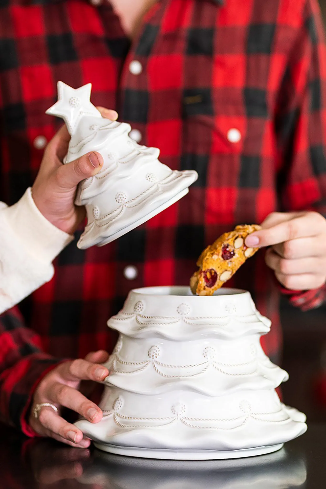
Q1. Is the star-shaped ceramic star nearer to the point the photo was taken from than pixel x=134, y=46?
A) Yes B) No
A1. A)

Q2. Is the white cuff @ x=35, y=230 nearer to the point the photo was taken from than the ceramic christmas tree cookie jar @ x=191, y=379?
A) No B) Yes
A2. A)

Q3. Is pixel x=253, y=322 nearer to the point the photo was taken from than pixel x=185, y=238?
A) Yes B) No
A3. A)

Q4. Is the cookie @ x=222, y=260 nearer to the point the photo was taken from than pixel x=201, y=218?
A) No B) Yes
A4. B)

